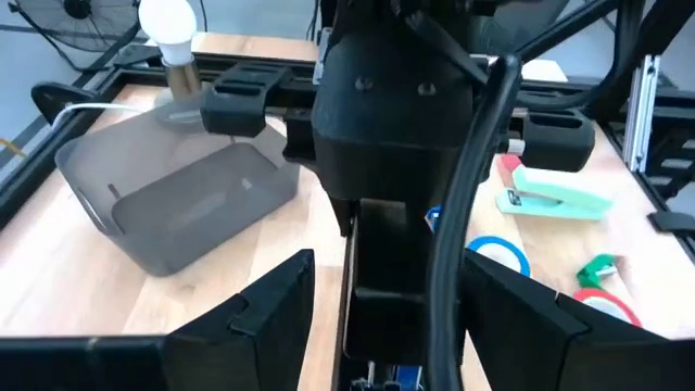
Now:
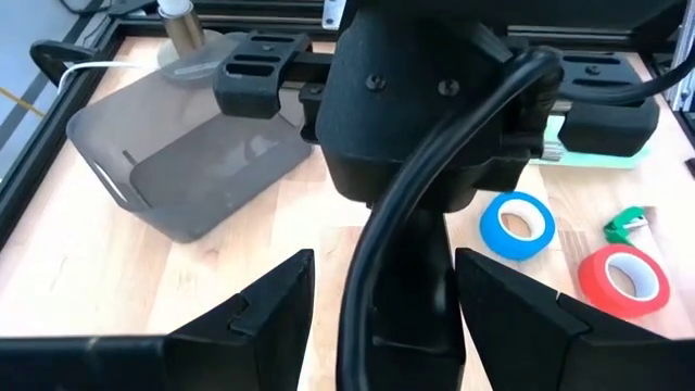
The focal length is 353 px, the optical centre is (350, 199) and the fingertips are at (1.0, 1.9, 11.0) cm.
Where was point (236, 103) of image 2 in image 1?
[222, 120]
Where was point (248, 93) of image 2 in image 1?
[235, 111]
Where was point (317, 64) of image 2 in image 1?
[301, 91]
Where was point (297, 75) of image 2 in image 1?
[281, 101]
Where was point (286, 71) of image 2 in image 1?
[272, 94]
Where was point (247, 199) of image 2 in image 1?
[227, 236]
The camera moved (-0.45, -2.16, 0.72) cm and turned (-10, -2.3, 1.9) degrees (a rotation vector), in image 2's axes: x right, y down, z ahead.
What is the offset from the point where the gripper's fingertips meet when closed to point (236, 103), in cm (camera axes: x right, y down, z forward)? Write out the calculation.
Match in image 1: (222, 120)
Lens distortion: small
With the camera's turn undone = (222, 120) rotated by (10, 2.3, -1.9) degrees = (228, 58)
Shift in y = 58 − 103 = -45 px
Pixels from centre = 58 − 199 = -141 px
Depth = (focal length × move down − pixels from centre × move ahead) ÷ shift = (353 × (-2.16) − (-141) × 0.72) ÷ (-45) = (-762.48 − (-101.52)) ÷ (-45) = -660.96 ÷ (-45) = 14.7 cm
Right of the camera = (x − centre x) × depth ÷ focal length = (236 − 350) × 14.7 ÷ 353 = -4.7 cm
Down from the camera = (y − centre y) × depth ÷ focal length = (103 − 199) × 14.7 ÷ 353 = -4.0 cm
Offset = (right, down, depth) − fingertips = (-4.7, -4.0, 14.7) − (1.0, 1.9, 11.0) = (-5.7, -5.9, 3.7) cm
If I closed now, would that point be between the fingertips? no
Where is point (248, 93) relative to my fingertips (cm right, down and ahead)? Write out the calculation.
Match in image 1: (235, 111)
Lens distortion: small
With the camera's turn undone = (235, 111) rotated by (10, 2.3, -1.9) degrees = (240, 47)
Shift in y = 47 − 93 = -46 px
Pixels from centre = 47 − 199 = -152 px
Depth = (focal length × move down − pixels from centre × move ahead) ÷ shift = (353 × (-2.16) − (-152) × 0.72) ÷ (-46) = (-762.48 − (-109.44)) ÷ (-46) = -653.04 ÷ (-46) = 14.2 cm
Right of the camera = (x − centre x) × depth ÷ focal length = (248 − 350) × 14.2 ÷ 353 = -4.1 cm
Down from the camera = (y − centre y) × depth ÷ focal length = (93 − 199) × 14.2 ÷ 353 = -4.3 cm
Offset = (right, down, depth) − fingertips = (-4.1, -4.3, 14.2) − (1.0, 1.9, 11.0) = (-5.1, -6.2, 3.2) cm
If I closed now, would that point be between the fingertips? no
